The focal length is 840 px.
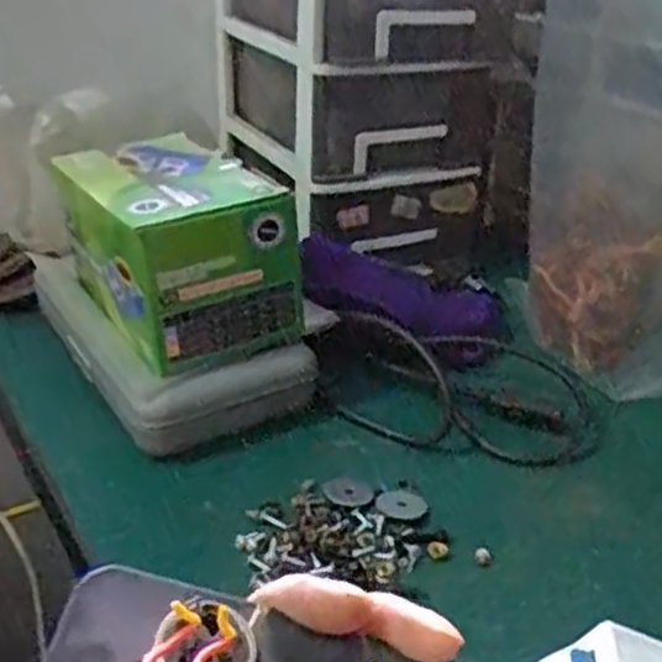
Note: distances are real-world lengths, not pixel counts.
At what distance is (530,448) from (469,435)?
0.040 meters

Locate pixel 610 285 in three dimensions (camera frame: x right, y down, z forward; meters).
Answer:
(0.214, -0.034, 0.632)

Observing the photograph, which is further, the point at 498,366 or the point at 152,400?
the point at 498,366

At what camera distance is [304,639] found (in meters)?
0.199

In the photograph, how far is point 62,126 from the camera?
63.4 centimetres

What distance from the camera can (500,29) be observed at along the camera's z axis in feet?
2.285

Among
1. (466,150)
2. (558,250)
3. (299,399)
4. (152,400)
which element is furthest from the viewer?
(466,150)

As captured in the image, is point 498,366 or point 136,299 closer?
point 136,299

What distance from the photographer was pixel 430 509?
48.7cm

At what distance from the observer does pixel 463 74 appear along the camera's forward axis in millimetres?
707

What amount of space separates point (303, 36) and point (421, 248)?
21.6cm

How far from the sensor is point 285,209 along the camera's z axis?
51.6 centimetres

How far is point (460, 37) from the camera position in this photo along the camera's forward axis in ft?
2.239

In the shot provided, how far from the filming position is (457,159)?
746 millimetres

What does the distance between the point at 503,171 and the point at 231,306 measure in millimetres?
361

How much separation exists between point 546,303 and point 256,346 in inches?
9.93

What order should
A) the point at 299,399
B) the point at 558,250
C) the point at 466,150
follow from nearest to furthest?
the point at 299,399 → the point at 558,250 → the point at 466,150

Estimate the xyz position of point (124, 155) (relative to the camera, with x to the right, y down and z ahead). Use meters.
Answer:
(-0.144, -0.123, 0.595)

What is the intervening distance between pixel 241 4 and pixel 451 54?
0.263 meters

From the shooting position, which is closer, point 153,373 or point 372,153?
point 153,373

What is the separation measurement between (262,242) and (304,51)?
0.691ft

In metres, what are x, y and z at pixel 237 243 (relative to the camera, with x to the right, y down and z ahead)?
(-0.055, -0.052, 0.507)

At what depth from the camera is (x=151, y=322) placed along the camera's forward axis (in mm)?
511
